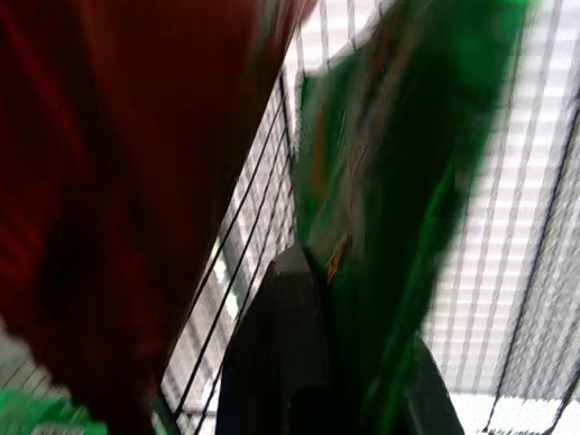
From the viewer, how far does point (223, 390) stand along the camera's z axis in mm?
63

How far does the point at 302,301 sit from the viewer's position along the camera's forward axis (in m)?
0.070

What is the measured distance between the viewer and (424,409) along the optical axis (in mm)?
63

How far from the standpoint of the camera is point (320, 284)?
2.93 inches

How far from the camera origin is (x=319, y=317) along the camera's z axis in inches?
2.62

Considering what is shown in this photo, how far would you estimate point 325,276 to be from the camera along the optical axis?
75 mm

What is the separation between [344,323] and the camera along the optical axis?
0.211ft
